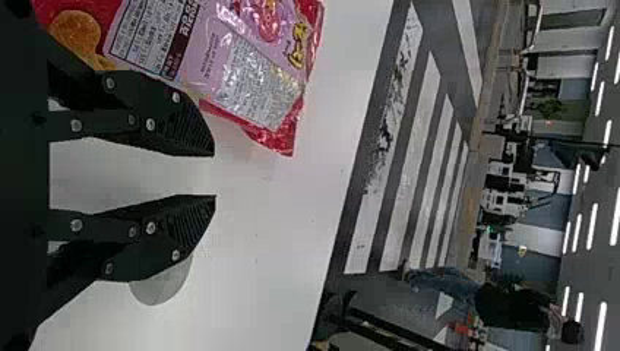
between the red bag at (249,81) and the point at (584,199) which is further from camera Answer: The point at (584,199).
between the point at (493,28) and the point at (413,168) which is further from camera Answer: The point at (493,28).
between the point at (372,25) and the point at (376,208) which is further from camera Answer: The point at (376,208).
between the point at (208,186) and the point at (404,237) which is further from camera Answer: The point at (404,237).
